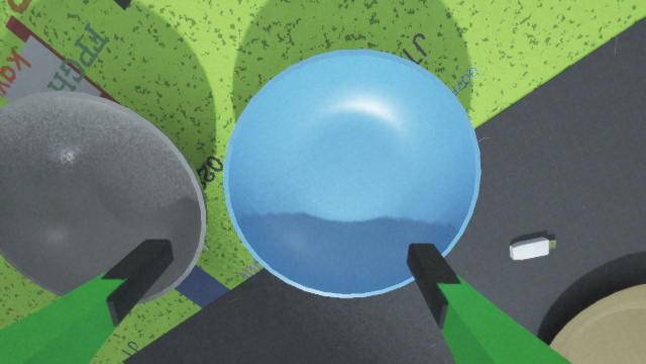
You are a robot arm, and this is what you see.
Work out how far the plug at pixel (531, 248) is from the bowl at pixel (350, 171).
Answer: 160 mm
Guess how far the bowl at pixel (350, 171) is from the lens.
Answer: 198 mm
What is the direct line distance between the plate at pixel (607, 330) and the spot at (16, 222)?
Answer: 475 mm
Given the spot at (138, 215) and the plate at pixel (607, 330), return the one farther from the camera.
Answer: the plate at pixel (607, 330)
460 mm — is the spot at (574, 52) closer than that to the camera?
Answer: yes
